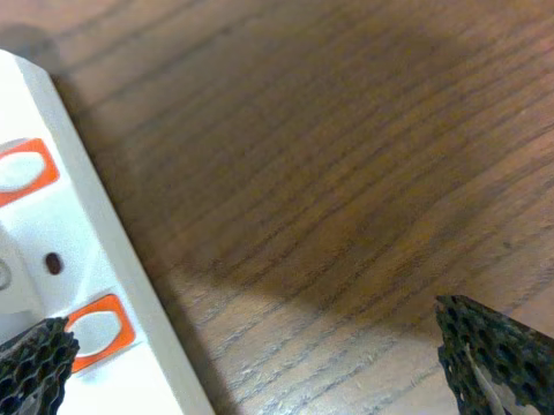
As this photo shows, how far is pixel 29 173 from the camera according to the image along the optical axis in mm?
107

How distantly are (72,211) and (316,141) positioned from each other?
7.8 cm

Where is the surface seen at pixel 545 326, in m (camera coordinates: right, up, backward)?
(0.074, -0.033, -0.111)

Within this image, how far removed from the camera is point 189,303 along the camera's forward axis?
0.123m

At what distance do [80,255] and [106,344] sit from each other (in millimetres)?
27

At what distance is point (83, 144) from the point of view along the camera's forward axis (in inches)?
5.05

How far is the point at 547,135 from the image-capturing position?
0.112m

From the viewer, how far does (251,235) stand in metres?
0.121

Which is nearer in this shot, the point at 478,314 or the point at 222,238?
the point at 478,314

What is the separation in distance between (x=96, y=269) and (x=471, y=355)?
0.324ft

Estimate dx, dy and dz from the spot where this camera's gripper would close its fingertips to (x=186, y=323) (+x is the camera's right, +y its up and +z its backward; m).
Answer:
(-0.021, -0.004, -0.029)

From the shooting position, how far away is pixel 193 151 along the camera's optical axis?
0.406ft

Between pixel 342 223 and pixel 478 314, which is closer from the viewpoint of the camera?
pixel 478 314

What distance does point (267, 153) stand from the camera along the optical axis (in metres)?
0.121

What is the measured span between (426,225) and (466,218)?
1.1 centimetres

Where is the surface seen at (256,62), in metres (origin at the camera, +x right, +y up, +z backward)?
(-0.007, 0.047, -0.121)

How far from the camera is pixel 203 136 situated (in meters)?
0.123

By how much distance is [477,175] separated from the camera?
11.4cm

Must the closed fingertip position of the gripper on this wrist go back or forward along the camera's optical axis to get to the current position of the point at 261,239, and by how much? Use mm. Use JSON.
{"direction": "forward", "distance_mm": 26}

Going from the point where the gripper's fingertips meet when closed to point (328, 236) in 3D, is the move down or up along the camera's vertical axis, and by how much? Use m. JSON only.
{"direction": "up", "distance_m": 0.025}

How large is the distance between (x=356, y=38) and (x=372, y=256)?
67 millimetres

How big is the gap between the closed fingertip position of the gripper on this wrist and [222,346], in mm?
31

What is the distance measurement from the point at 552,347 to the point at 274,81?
9.6 cm

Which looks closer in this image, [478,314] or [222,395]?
[478,314]

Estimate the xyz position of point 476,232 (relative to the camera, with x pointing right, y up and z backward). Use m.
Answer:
(0.057, -0.007, -0.114)
